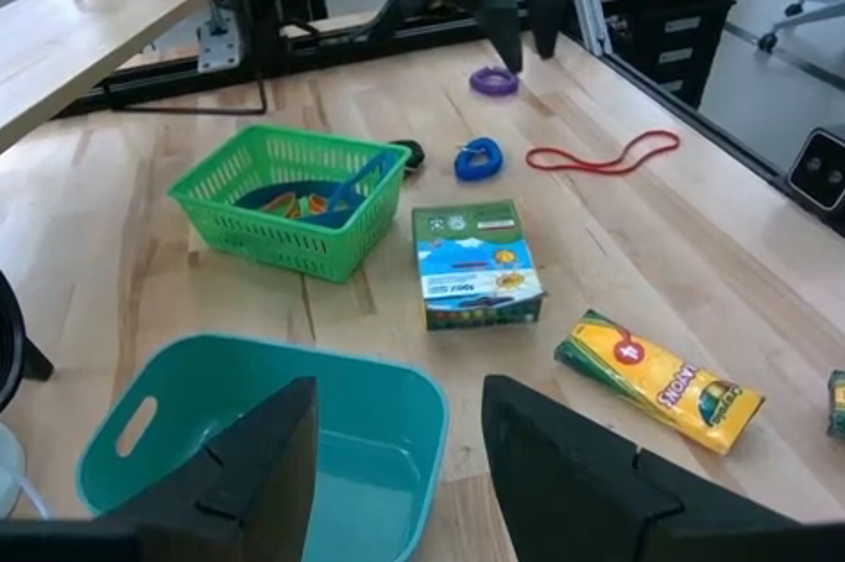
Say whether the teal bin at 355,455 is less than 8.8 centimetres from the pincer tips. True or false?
false
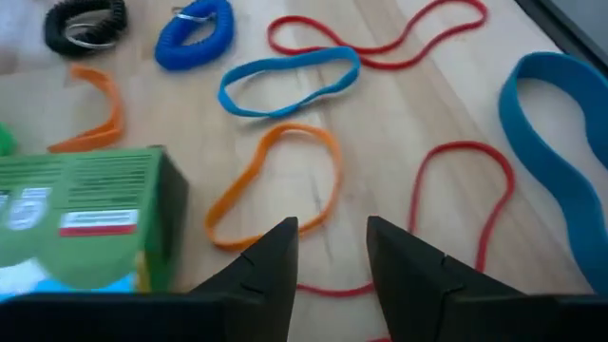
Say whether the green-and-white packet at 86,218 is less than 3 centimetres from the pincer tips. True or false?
false
